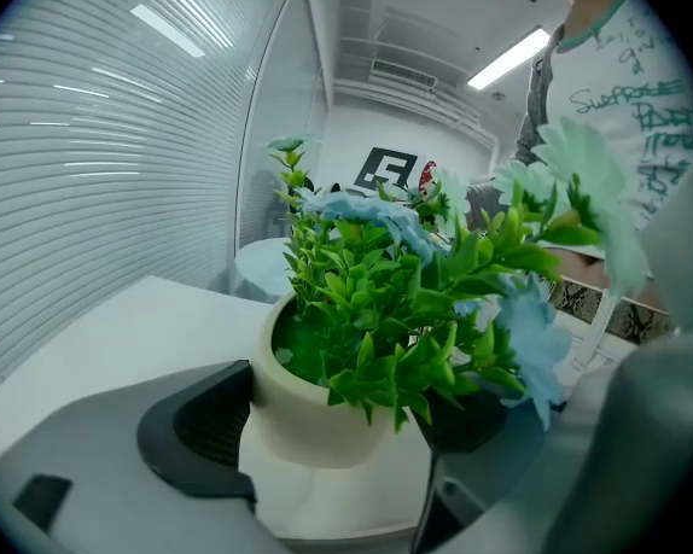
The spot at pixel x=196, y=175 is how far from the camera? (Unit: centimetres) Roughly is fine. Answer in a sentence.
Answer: The z-distance from the camera to the spot at pixel x=196, y=175 is 44 centimetres.
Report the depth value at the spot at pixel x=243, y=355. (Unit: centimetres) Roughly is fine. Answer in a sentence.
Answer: From the lens, the spot at pixel x=243, y=355 is about 22 centimetres away.
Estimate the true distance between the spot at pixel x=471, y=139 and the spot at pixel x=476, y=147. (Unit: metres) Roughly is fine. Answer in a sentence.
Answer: The 3D distance between the spot at pixel x=471, y=139 and the spot at pixel x=476, y=147 comes to 0.18 metres.
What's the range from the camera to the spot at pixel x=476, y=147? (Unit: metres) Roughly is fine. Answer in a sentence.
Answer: The distance between the lens and the spot at pixel x=476, y=147 is 2.61 metres.
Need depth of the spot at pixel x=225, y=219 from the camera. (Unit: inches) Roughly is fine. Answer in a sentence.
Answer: The depth of the spot at pixel x=225, y=219 is 27 inches.
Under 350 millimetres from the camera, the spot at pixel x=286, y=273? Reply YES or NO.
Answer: NO
